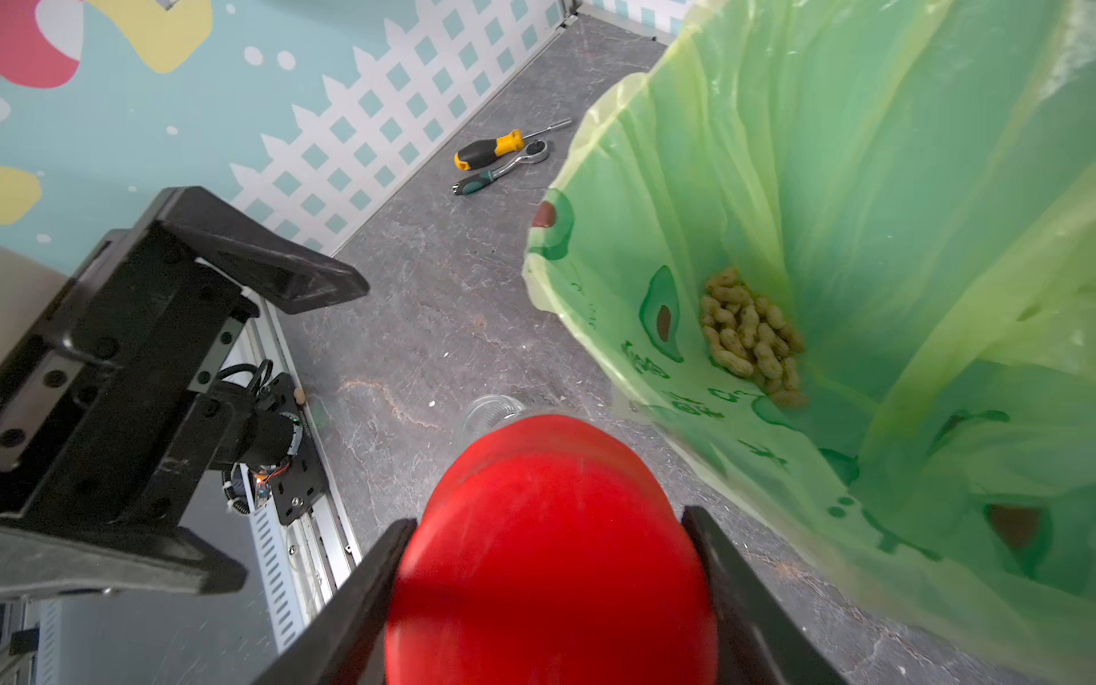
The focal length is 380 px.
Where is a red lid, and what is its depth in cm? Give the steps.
Pixel: (549, 581)
Opposite edges: (406, 550), (694, 550)
Size in the image = 694 - 406 = 288 px
Real size ≈ 5.7 cm
Distance from the camera = focal length * real size / size in the image = 380 * 5.7 / 288 = 7.5 cm
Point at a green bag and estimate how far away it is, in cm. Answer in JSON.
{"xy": [850, 148], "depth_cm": 20.7}
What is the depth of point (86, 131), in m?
0.458
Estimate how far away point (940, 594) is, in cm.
9.3
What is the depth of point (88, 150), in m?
0.468
